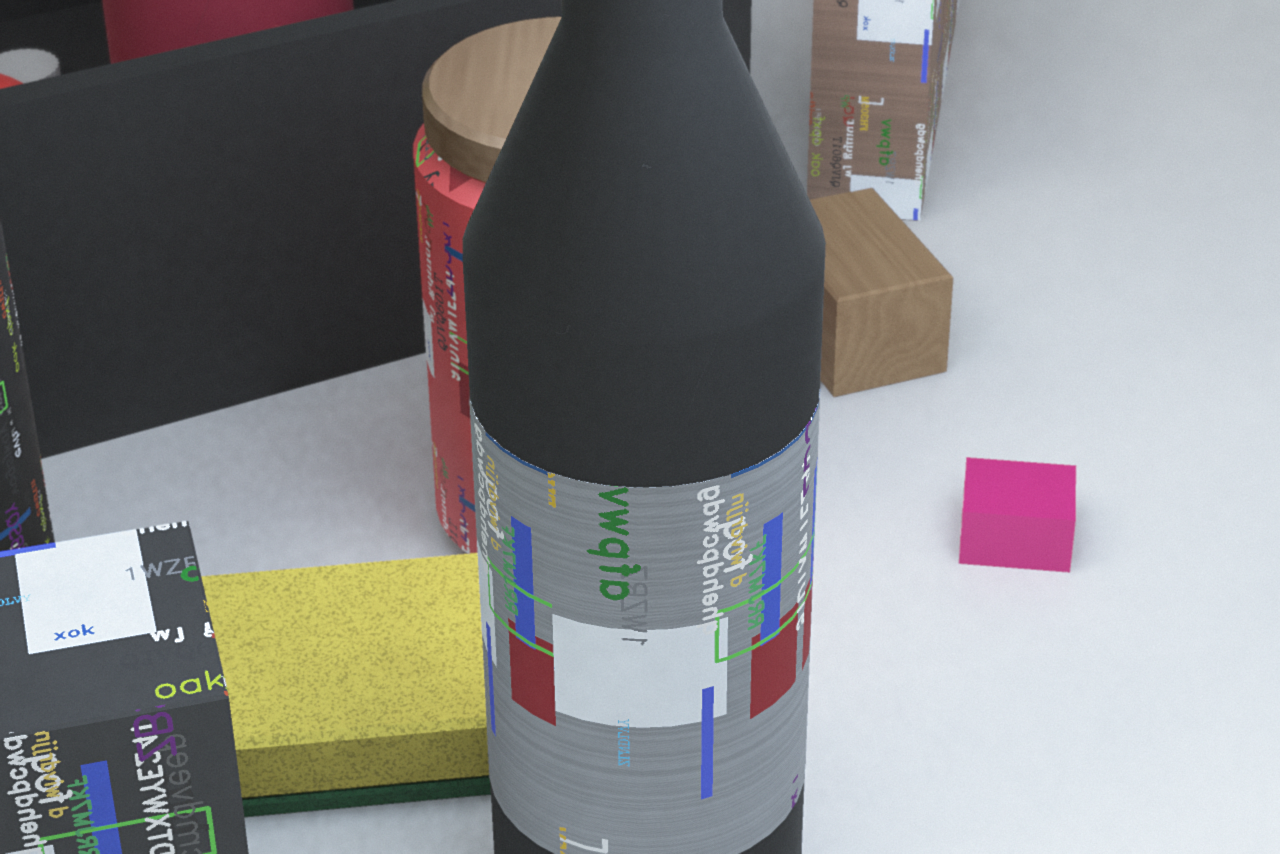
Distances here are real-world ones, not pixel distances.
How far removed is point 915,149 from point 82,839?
43.1cm

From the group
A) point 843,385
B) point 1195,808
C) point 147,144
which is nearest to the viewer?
point 1195,808

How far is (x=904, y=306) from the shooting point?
2.704 feet

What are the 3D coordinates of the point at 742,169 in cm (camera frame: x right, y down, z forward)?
(2.0, -5.1, 52.6)

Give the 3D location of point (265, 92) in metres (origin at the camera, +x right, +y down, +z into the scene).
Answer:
(-0.110, -0.098, 0.780)

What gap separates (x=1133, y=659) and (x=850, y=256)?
0.17m

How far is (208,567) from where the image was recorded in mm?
767

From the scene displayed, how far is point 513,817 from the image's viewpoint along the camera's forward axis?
2.038ft

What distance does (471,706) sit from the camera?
67.7cm

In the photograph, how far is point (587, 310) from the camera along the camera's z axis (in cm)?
52.5

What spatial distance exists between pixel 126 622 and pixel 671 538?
12.9cm

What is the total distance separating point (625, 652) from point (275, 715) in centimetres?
13.9

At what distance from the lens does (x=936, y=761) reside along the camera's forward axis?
2.290 feet

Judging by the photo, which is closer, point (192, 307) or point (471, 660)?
point (471, 660)

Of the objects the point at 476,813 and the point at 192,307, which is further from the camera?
the point at 192,307

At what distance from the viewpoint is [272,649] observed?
69.6 cm

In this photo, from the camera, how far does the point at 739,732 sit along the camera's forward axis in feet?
1.94

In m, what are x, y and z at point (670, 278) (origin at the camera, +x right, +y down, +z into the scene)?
(0.006, -0.029, 0.522)

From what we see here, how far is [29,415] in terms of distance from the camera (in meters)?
0.70

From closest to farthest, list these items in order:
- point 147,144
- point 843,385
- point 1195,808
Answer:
point 1195,808 → point 147,144 → point 843,385

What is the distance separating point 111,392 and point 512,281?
30.9 cm

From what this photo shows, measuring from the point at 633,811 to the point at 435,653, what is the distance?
0.11 meters

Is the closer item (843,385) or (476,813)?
(476,813)
